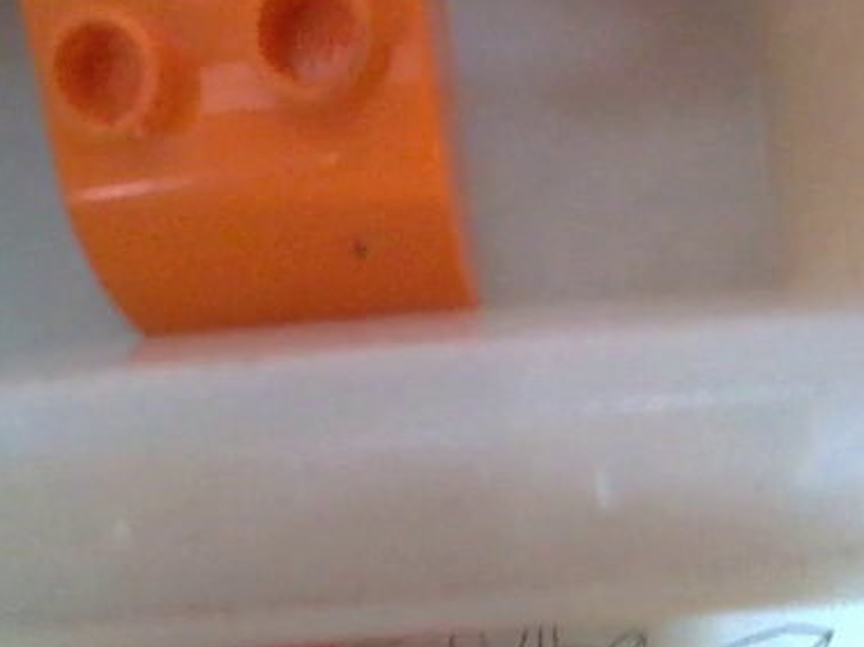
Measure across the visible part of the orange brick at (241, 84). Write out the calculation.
Actual span ≈ 3.0 cm
Edge pixels: (44, 109), (437, 60)
Apparent span = √((437 − 44)² + (109 − 60)²) = 396 px
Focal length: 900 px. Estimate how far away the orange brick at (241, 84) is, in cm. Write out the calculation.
Depth = focal length × actual span / apparent span = 900 × 3.0 / 396 = 6.8 cm
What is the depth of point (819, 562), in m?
0.062
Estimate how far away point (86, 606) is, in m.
0.062
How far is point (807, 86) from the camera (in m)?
0.084
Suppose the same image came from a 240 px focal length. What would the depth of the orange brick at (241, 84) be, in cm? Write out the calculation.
Depth = focal length × actual span / apparent span = 240 × 3.0 / 396 = 1.8 cm
